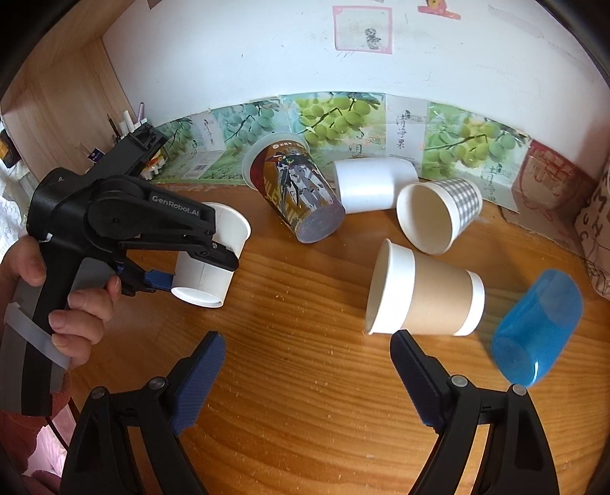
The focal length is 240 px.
Comparing how far the brown-sleeved cup at (x=427, y=295) and the surface at (x=198, y=178) are from the camera, the nearer is the brown-sleeved cup at (x=427, y=295).
Depth-wise, of the surface at (x=379, y=256) and the surface at (x=400, y=259), the nearer is the surface at (x=400, y=259).
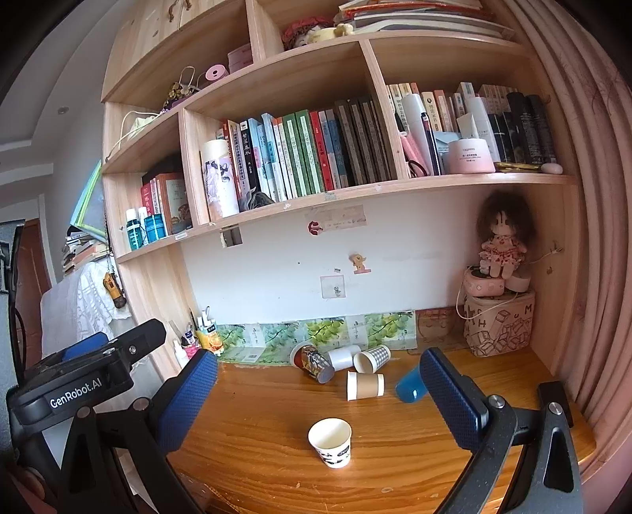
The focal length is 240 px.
Comparing how far the surface at (x=213, y=370) and the plain white cup at (x=343, y=358) are from the camera, the nearer is the surface at (x=213, y=370).
Depth-wise, of the colourful printed wrap at (x=312, y=362) and the surface at (x=499, y=154), the nearer is the surface at (x=499, y=154).
